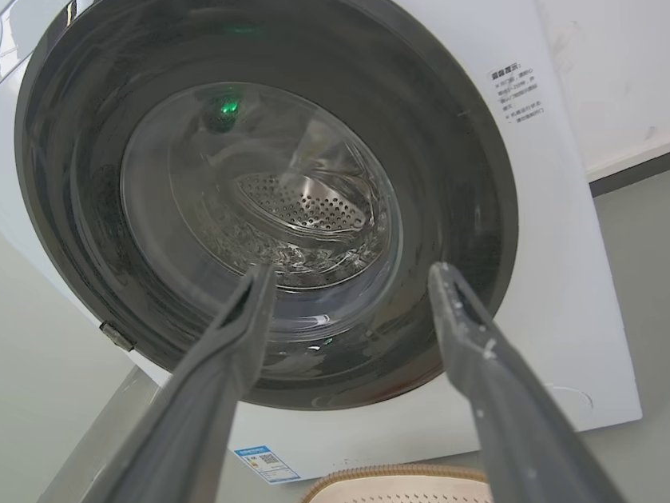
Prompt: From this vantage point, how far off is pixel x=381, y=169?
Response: 35.8 cm

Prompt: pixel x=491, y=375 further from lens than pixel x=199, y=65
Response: no

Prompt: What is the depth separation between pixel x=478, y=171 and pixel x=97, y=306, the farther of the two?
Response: 17.8 cm

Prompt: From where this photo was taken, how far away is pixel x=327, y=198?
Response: 45.2 cm

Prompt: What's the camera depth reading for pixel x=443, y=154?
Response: 31.3 cm

